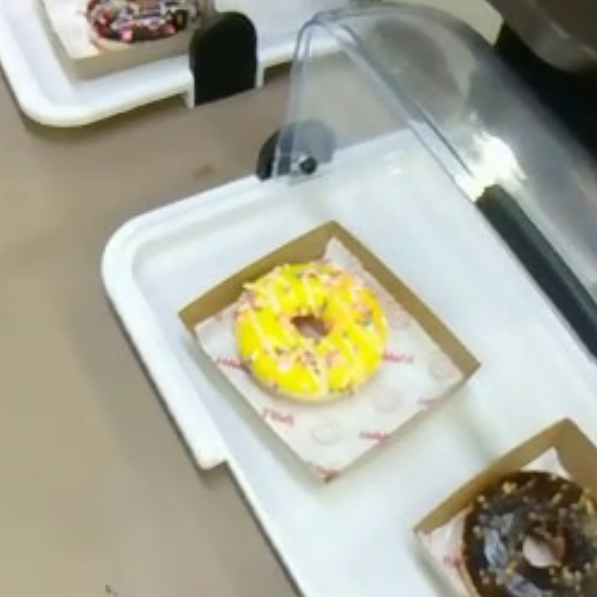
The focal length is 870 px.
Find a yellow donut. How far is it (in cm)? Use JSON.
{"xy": [312, 332], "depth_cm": 54.3}
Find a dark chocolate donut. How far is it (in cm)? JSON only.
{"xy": [531, 507], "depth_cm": 48.3}
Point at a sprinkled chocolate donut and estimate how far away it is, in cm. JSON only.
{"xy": [137, 8], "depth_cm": 63.4}
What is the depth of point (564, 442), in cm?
52.0
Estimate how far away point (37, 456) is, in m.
0.496
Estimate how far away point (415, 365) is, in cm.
54.7
